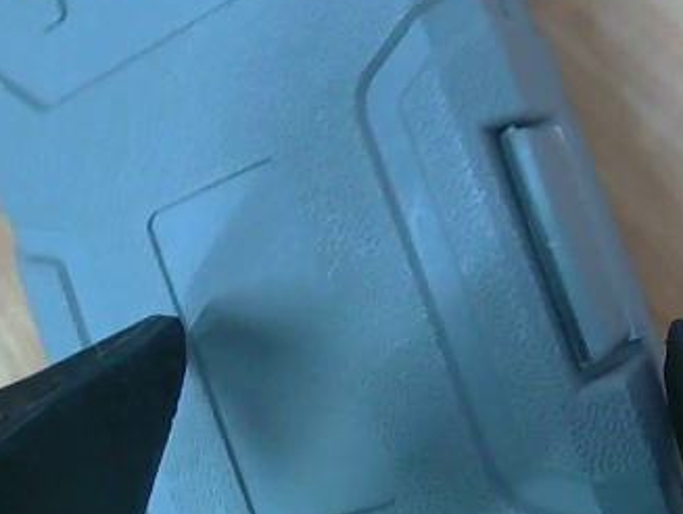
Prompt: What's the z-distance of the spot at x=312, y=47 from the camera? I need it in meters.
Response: ~0.140 meters

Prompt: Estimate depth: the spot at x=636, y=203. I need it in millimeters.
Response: ~161 millimeters

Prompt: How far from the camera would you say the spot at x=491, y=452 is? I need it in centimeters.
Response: ~12.9 centimeters

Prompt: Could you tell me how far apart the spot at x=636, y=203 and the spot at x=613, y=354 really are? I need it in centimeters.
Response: ~5.1 centimeters

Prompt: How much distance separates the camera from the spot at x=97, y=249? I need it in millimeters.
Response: ~167 millimeters

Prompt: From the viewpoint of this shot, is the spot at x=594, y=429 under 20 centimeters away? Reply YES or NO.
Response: YES

